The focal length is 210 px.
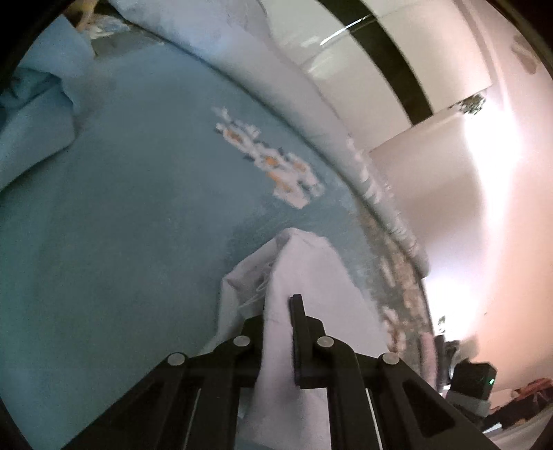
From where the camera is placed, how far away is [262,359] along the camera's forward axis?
2.90 inches

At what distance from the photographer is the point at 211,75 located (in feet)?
0.888

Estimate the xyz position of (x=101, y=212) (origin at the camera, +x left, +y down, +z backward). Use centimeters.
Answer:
(11.0, -1.9, -9.7)

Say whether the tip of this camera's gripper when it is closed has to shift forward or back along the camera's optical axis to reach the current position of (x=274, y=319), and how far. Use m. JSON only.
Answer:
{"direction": "back", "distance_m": 0.034}

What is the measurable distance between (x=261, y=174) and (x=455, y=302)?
2230 mm

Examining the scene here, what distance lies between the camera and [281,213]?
0.802 feet

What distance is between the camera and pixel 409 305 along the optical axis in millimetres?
552

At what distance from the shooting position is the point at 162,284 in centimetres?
11.4

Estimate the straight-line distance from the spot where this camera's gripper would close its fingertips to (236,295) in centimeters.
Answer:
3.3

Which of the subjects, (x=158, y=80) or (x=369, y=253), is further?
(x=369, y=253)

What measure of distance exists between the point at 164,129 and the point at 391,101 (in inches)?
74.79

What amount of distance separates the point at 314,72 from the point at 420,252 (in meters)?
1.433

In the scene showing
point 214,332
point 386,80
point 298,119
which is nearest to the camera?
point 214,332

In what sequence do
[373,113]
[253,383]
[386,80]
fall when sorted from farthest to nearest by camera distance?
[373,113] > [386,80] > [253,383]

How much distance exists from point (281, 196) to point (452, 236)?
2410mm

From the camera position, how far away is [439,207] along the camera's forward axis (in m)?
1.986

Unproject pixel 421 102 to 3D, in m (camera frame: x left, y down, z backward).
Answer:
(-1.255, -1.227, -1.240)

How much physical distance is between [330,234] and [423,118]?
1.973 metres

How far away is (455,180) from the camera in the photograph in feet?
6.217

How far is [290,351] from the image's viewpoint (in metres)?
0.085

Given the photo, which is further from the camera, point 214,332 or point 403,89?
point 403,89

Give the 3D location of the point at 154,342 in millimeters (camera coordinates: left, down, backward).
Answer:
(70, 56, -94)

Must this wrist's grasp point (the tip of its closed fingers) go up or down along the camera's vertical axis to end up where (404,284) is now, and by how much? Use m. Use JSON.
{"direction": "down", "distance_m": 0.102}

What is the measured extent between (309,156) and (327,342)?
39.7cm

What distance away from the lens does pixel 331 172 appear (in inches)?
18.51

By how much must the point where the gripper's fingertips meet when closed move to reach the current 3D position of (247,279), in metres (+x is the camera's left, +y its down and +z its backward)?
(0.023, -0.007, -0.024)
